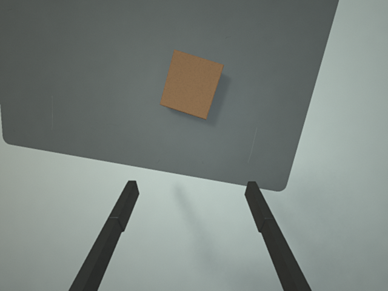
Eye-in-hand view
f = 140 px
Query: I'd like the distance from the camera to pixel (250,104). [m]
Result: about 0.185 metres
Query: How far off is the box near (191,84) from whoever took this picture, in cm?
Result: about 16.0 centimetres
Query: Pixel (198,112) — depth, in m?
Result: about 0.164 metres
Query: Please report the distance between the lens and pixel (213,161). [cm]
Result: about 20.0 centimetres
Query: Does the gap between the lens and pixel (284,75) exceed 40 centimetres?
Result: no
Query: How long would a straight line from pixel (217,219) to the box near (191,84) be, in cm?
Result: about 19.1 centimetres
